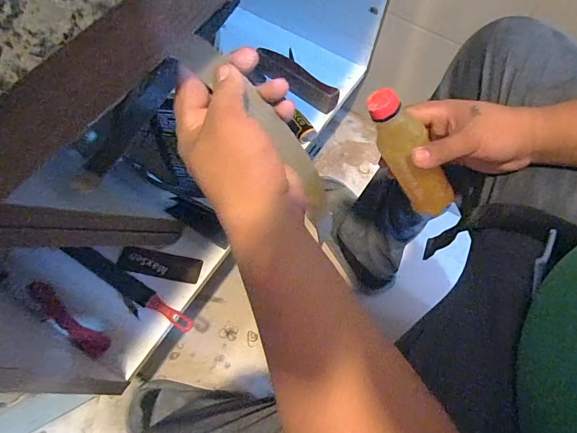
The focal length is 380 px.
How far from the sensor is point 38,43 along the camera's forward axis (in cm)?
15.5

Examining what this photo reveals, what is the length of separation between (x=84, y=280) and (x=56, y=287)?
3.9cm

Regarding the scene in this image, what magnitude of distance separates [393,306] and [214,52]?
62.7 centimetres

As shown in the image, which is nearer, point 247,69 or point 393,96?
point 247,69

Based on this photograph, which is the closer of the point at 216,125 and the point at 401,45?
the point at 216,125

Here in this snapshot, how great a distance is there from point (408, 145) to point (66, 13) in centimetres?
30.8

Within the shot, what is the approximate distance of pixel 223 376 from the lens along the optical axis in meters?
0.719

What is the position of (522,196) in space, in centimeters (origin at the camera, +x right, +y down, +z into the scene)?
(22.9, -1.9, 37.4)

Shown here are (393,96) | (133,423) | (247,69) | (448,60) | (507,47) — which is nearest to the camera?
(247,69)

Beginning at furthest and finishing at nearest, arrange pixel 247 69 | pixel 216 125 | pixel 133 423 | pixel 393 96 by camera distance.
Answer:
pixel 133 423
pixel 393 96
pixel 247 69
pixel 216 125

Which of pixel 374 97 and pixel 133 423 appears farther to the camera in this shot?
pixel 133 423

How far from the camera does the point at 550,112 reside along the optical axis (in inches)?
13.91

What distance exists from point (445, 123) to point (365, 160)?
0.545 metres

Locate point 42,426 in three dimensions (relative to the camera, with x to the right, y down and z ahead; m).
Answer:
(-0.435, 0.370, 0.676)

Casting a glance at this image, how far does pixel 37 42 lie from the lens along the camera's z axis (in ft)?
0.504

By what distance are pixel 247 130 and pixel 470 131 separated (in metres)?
0.239

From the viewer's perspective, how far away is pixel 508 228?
36.1cm

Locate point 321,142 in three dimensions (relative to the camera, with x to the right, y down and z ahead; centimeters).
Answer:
(8.3, -18.4, 95.6)

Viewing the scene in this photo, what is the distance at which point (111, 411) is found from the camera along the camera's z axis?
2.180ft

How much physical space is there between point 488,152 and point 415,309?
1.532 feet

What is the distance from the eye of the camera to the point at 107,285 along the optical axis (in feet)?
1.984

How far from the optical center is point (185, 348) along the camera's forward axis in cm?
72.9

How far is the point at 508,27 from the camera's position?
446 millimetres
